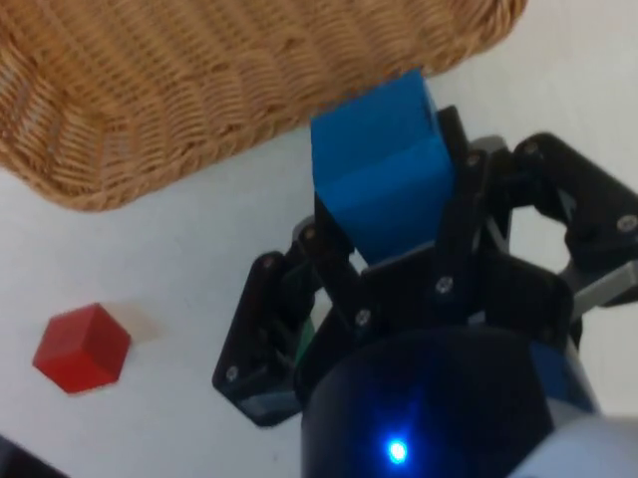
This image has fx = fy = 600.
Operator: From where this photo was taken, how far away is point (212,87)?
Robot: In camera coordinates, point (212,87) has a depth of 35 cm.
Operator: In terms of distance to the camera, which is greater: point (103,442) or point (17,195)?
Robot: In this photo, of point (103,442) and point (17,195), the more distant one is point (103,442).
Operator: Give me the range from the camera to point (243,461).
Robot: The depth of point (243,461) is 68 cm.
Operator: Find the distance between point (69,405) and the camera.
Robot: Point (69,405) is at a depth of 61 cm.
Operator: Which is at less depth: point (568,71) or point (110,453)?
Robot: Of point (568,71) and point (110,453), the lower depth value goes to point (568,71).
Operator: how far between point (243,461) and point (17,195)
Robot: The real-world distance between point (243,461) and point (17,195) is approximately 39 cm.
